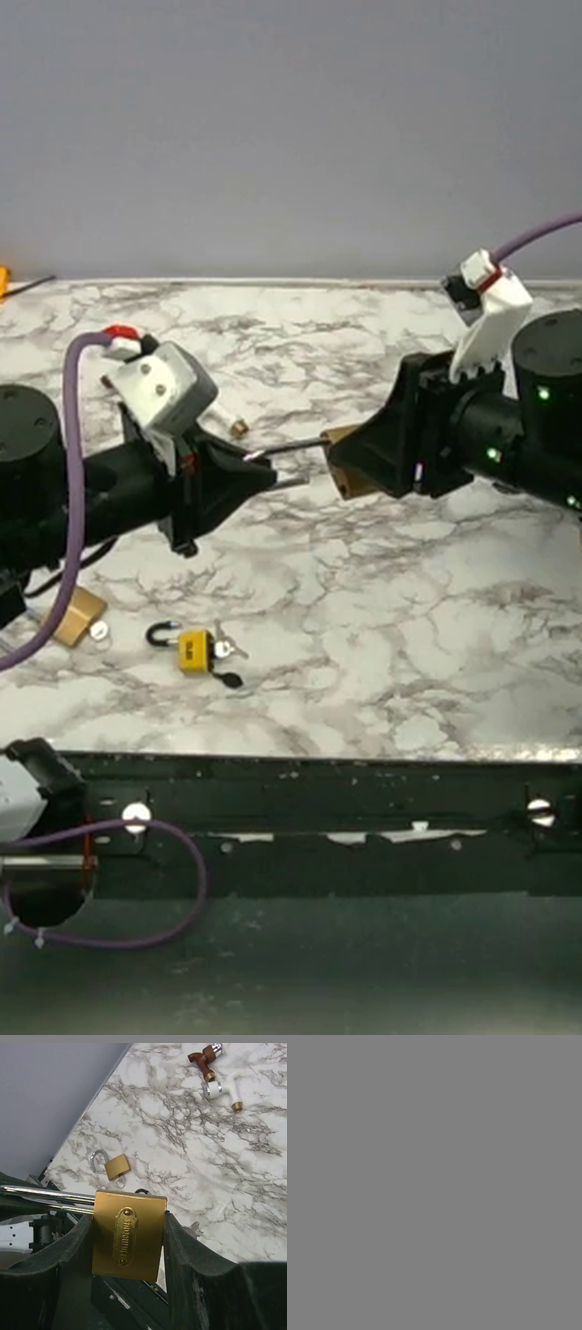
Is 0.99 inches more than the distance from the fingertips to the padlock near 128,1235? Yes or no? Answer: yes
